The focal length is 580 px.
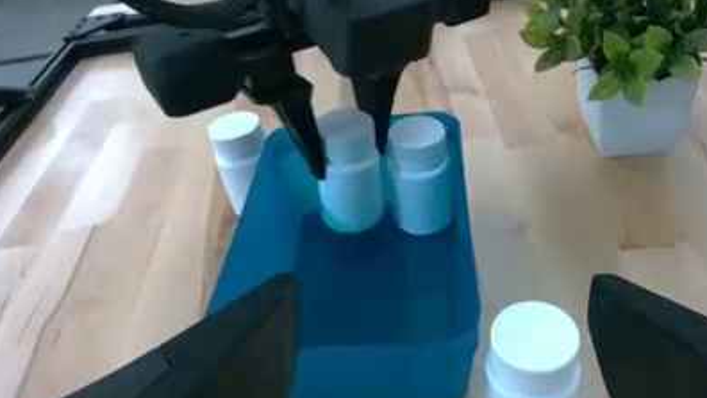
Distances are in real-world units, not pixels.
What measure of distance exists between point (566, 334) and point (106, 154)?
442mm

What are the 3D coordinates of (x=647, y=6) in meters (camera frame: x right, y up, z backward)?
(0.181, 0.119, -0.344)

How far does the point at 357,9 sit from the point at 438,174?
147 mm

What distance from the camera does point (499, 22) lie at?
2.059 ft

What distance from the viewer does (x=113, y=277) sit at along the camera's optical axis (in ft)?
1.32

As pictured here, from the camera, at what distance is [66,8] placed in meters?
3.39

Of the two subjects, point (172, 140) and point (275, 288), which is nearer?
point (275, 288)

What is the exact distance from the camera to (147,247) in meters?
0.42

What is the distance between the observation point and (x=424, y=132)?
1.154 ft

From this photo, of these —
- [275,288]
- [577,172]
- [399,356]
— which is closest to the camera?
[275,288]

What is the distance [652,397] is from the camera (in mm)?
82

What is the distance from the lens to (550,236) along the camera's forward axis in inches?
14.46

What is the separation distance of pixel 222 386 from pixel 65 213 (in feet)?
1.48

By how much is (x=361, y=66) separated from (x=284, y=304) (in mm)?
165

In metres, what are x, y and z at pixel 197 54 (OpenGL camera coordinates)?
(-0.070, 0.065, -0.266)

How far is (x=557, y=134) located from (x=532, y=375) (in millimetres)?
276

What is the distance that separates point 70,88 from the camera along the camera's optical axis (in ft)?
2.16

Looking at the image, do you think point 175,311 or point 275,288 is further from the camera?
point 175,311

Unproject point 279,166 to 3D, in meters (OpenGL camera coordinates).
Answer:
(-0.048, 0.021, -0.387)

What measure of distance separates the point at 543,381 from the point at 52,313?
0.31 m

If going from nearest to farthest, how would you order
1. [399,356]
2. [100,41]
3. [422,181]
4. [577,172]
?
[399,356]
[422,181]
[577,172]
[100,41]

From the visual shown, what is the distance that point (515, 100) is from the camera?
0.50 m

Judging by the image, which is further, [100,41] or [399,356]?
[100,41]
